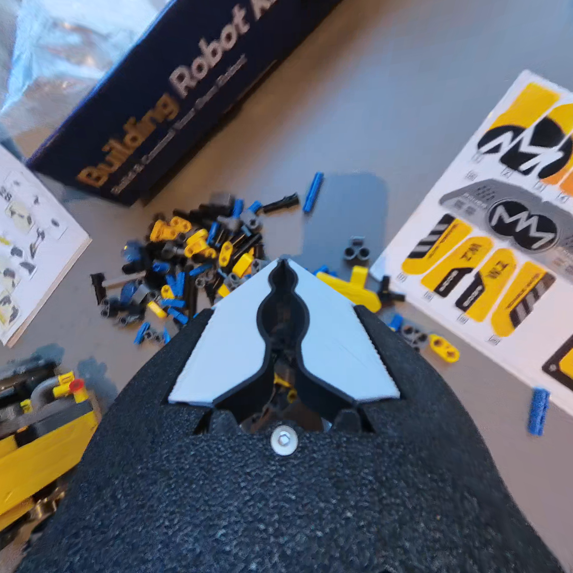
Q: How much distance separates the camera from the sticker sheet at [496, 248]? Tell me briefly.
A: 13 cm.
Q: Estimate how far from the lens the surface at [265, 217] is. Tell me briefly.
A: It's roughly 16 cm from the lens.
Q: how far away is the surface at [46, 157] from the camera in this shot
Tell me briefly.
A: Its depth is about 11 cm.
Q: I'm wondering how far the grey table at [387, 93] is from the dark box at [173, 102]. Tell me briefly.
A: Around 12 cm.
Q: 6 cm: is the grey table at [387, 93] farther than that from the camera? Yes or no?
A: yes
